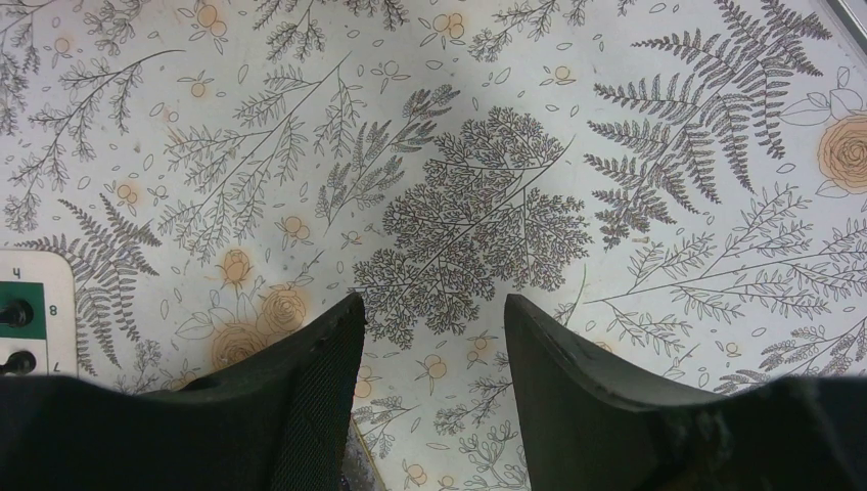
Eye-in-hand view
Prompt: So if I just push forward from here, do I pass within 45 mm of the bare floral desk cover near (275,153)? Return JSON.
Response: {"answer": false}

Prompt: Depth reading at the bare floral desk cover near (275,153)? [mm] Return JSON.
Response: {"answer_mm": 260}

